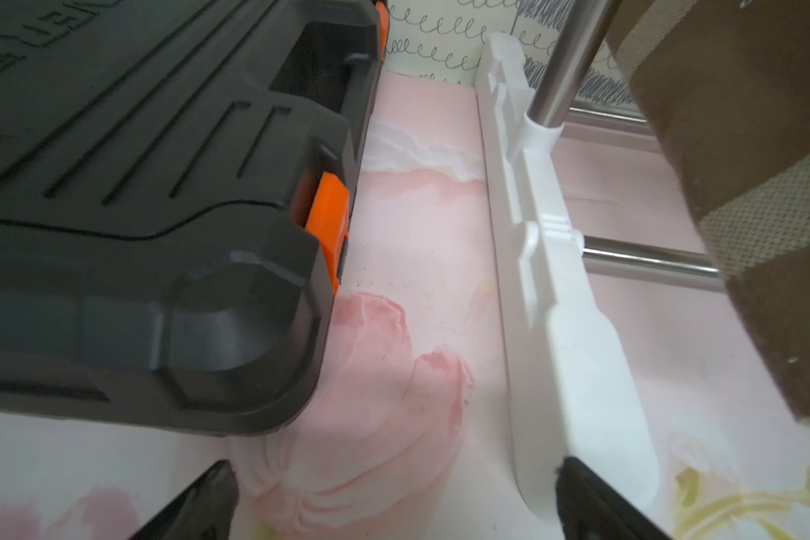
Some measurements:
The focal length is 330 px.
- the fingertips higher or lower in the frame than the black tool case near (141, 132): lower
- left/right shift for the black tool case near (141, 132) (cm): left: 9.6
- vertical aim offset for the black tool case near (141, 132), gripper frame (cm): up: 8.1
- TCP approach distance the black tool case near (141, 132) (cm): 7.4
